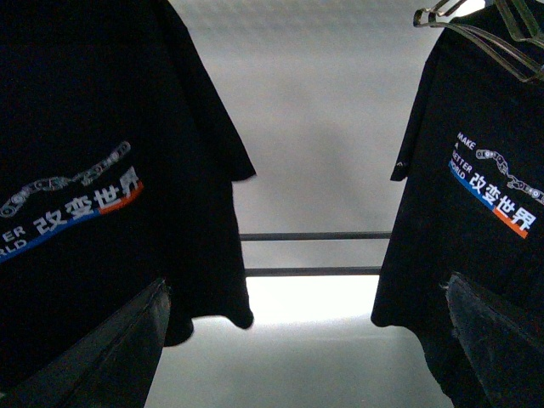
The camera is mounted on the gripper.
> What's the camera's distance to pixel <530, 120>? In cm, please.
I'd estimate 47.3 cm.
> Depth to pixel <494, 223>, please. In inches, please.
About 22.0 in from the camera.
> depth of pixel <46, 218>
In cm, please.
Its depth is about 39.7 cm.
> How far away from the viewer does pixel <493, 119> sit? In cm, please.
53.8 cm from the camera.
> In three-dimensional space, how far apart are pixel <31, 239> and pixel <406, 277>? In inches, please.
Roughly 30.5 in in a straight line.
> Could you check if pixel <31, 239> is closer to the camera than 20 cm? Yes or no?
no
